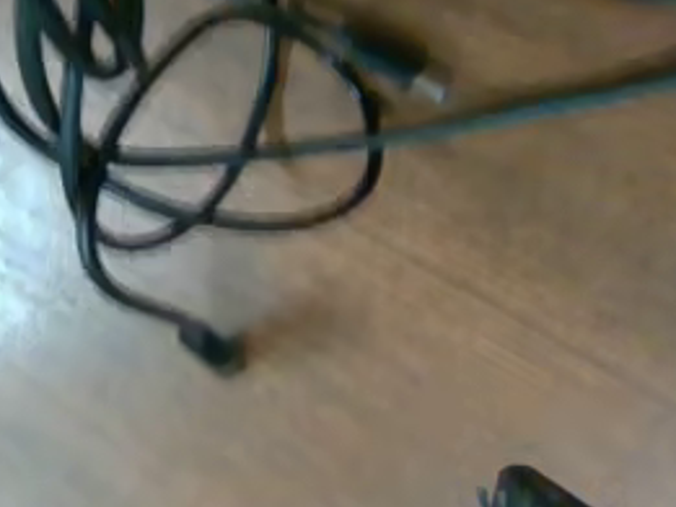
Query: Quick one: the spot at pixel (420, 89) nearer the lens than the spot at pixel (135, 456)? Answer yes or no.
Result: Yes
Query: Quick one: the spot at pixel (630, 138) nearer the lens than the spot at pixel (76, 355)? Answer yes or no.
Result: Yes
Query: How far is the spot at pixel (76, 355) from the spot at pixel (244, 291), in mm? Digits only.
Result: 62
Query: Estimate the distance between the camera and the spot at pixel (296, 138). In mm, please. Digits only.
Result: 207
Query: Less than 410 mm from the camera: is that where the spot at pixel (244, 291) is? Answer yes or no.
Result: Yes
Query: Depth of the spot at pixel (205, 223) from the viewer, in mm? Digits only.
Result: 221
